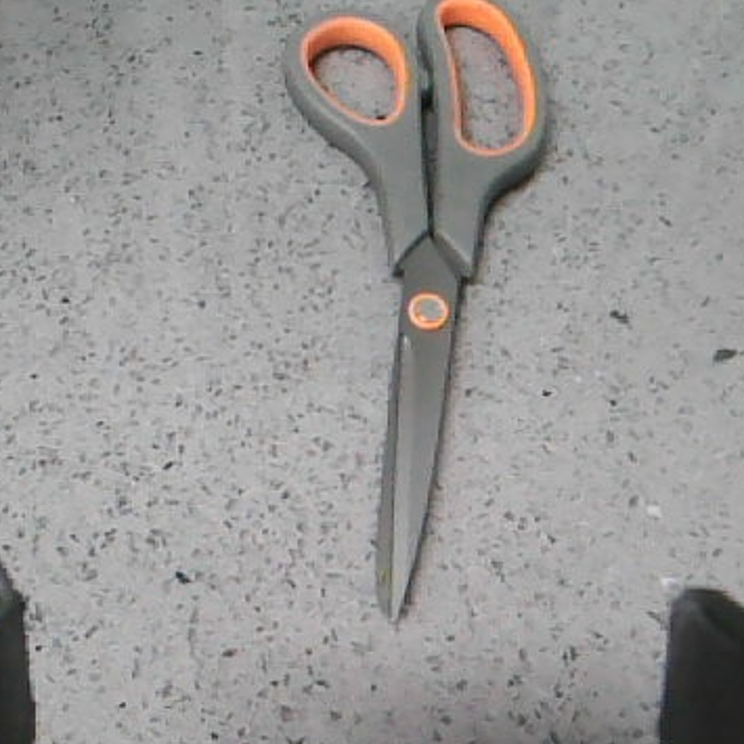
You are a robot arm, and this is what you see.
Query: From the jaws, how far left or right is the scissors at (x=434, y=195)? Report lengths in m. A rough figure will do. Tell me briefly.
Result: Looks like 0.02 metres right.
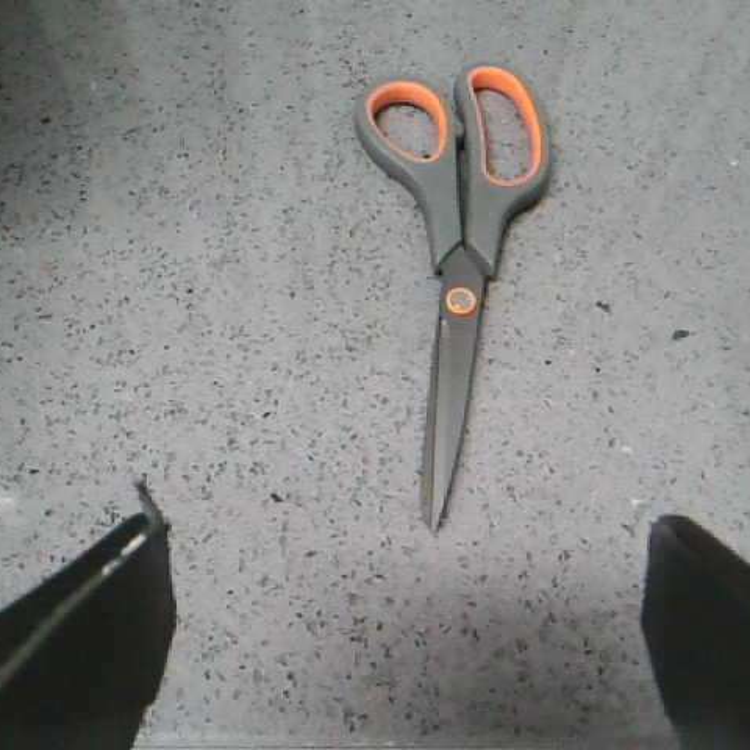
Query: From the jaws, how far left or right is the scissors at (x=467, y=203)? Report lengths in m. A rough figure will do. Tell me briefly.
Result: Looks like 0.02 metres right.
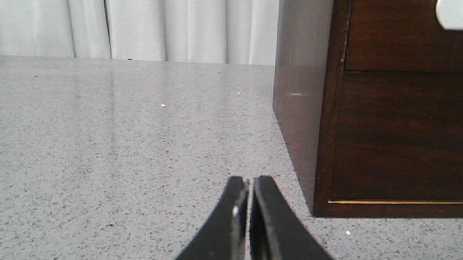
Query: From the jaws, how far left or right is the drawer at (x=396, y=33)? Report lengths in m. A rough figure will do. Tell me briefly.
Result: Looks like 0.10 metres right.
